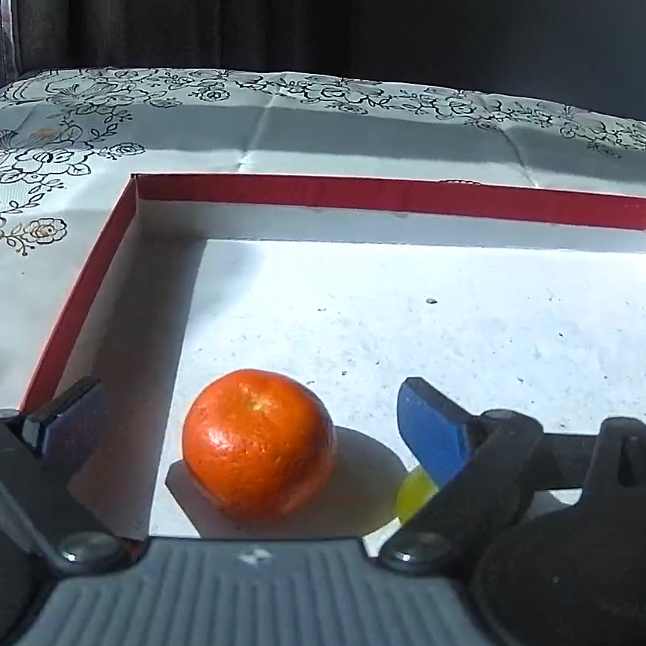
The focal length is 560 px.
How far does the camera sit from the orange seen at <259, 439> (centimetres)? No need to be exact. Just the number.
14
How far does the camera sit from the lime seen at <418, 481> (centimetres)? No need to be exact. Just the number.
13
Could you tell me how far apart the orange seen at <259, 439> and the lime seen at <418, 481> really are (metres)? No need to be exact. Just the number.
0.04
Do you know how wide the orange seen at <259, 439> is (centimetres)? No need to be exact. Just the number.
4
